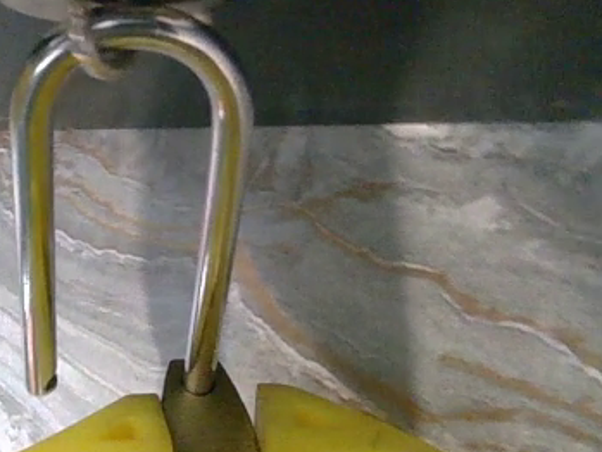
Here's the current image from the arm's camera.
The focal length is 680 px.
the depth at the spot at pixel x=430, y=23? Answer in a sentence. In this image, the depth of the spot at pixel x=430, y=23 is roughly 7.0 centimeters.
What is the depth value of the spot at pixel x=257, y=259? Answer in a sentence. The camera is separated from the spot at pixel x=257, y=259 by 11.4 centimeters.
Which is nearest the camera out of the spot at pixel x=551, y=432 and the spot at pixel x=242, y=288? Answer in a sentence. Depth-wise, of the spot at pixel x=551, y=432 and the spot at pixel x=242, y=288, the nearer is the spot at pixel x=551, y=432.
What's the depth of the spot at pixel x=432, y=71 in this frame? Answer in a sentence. The estimated depth of the spot at pixel x=432, y=71 from the camera is 8.3 centimeters.
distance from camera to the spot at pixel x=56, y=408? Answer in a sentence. The estimated depth of the spot at pixel x=56, y=408 from the camera is 13.2 centimeters.
